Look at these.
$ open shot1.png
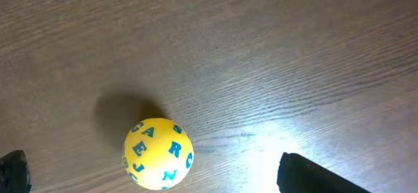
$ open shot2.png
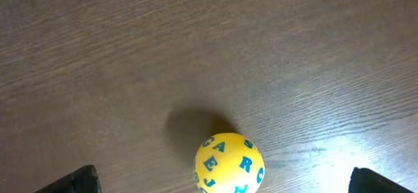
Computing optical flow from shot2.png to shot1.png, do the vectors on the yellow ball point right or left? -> left
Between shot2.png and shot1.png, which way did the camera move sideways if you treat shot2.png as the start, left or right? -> right
